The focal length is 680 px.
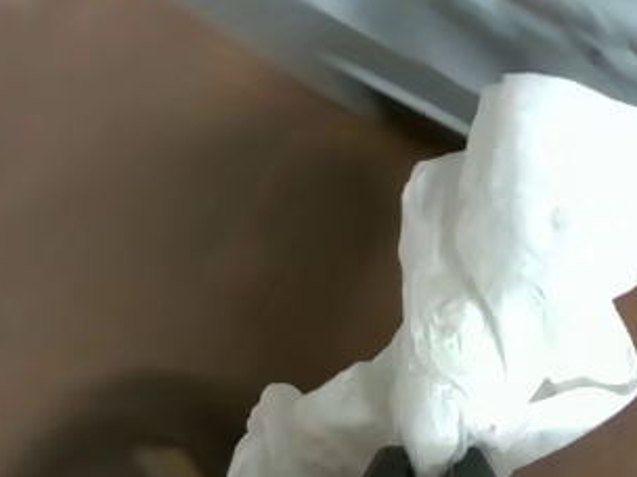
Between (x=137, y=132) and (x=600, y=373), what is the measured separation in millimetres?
206

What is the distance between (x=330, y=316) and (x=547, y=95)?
0.123 meters

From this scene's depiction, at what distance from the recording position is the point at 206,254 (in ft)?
0.759

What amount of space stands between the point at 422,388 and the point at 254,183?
0.498 ft

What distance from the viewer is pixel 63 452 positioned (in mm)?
217

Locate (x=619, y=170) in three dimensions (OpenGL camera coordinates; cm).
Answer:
(4.4, 1.0, -9.4)

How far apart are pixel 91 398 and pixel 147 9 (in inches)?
5.91

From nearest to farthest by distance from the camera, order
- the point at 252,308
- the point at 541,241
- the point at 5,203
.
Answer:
1. the point at 541,241
2. the point at 252,308
3. the point at 5,203

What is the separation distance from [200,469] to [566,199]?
0.475 feet

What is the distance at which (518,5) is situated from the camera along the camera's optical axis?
4.89 inches

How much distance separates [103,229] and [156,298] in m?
0.036

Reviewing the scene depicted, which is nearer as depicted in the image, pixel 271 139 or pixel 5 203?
pixel 271 139

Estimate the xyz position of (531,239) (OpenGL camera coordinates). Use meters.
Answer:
(0.030, 0.000, -0.092)

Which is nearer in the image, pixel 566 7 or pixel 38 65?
pixel 566 7

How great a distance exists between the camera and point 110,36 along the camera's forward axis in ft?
0.930

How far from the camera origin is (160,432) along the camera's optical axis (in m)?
0.212

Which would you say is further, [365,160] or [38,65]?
[38,65]

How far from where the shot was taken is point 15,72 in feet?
0.973

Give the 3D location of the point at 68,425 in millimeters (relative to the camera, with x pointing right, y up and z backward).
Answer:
(-76, -58, -225)

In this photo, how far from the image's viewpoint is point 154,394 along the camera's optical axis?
22.0 centimetres

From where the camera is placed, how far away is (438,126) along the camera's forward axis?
213 mm

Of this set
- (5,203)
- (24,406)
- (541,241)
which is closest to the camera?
(541,241)

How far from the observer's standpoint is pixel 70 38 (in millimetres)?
291
